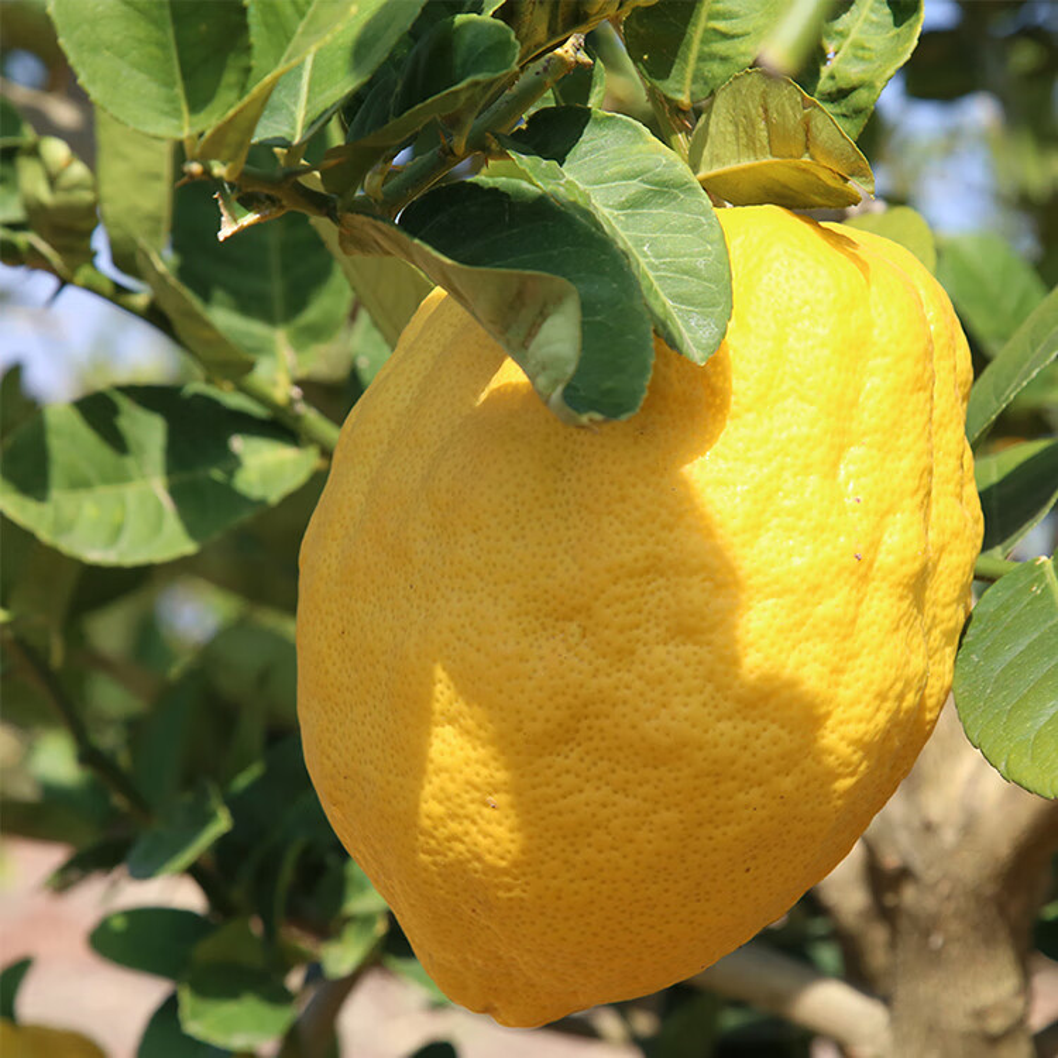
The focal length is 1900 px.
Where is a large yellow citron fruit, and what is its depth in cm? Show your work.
Location: (636, 624)
Endpoints: (399, 917), (924, 274)
Size in pixels = sqrt((924 - 399)^2 + (917 - 274)^2) = 830 px
Physical size ≈ 15.5 cm
Depth = focal length * physical size / size in pixels = 1900 * 15.5 / 830 = 35.5 cm
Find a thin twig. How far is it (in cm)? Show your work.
Location: (484, 126)
Endpoints: (384, 206), (583, 44)
Size in pixels = sqrt((583 - 384)^2 + (206 - 44)^2) = 257 px
Physical size ≈ 4.7 cm
Depth = focal length * physical size / size in pixels = 1900 * 4.7 / 257 = 34.7 cm
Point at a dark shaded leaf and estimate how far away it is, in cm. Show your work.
Location: (532, 288)
Endpoints: (416, 201), (648, 378)
Size in pixels = sqrt((648 - 416)^2 + (378 - 201)^2) = 292 px
Physical size ≈ 4.9 cm
Depth = focal length * physical size / size in pixels = 1900 * 4.9 / 292 = 31.9 cm
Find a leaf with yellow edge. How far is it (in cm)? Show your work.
Location: (775, 147)
Endpoints: (701, 119), (873, 185)
Size in pixels = sqrt((873 - 701)^2 + (185 - 119)^2) = 184 px
Physical size ≈ 3.5 cm
Depth = focal length * physical size / size in pixels = 1900 * 3.5 / 184 = 36.1 cm
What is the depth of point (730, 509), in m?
0.35
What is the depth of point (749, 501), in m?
0.35
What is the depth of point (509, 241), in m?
0.33
